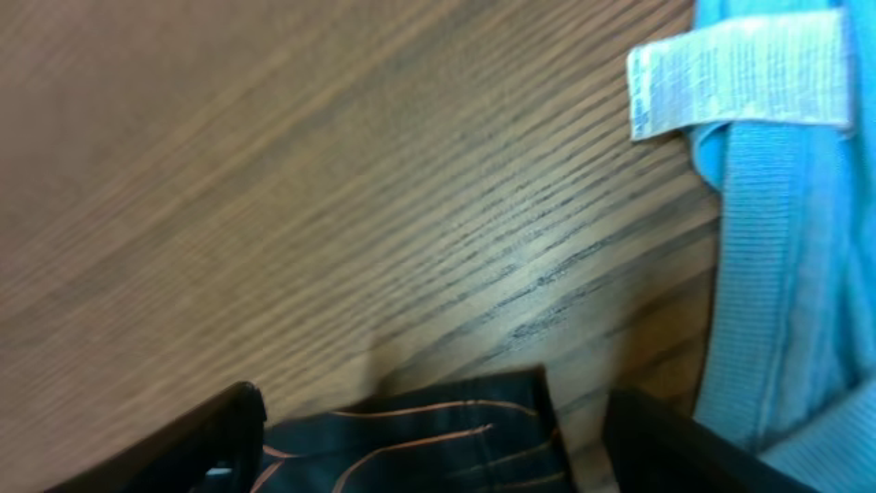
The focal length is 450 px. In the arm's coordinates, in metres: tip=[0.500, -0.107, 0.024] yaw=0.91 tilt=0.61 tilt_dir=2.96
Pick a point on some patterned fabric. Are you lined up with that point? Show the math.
Patterned fabric: at (457, 437)
Where the gripper would land, going straight down: (469, 379)
Gap right in the image ≈ -0.004 m
Gap up in the image ≈ -0.017 m
Image right, in the arm's axes = (cos(yaw), sin(yaw)) = (cos(0.91), sin(0.91)) = (0.614, 0.790)
Image up, in the arm's axes = (-sin(yaw), cos(yaw)) = (-0.790, 0.614)
Move = gap right * image right + gap up * image up = -0.004 * (0.614, 0.790) + (-0.017) * (-0.790, 0.614) = (0.011, -0.014) m
Target = tip + move = (0.500, -0.107) + (0.011, -0.014) = (0.511, -0.121) m
Distance to move = sqrt(0.011^2 + (-0.014)^2) = 0.018 m
Lined up (within 0.02 m)? 0.018 < 0.02, so yes
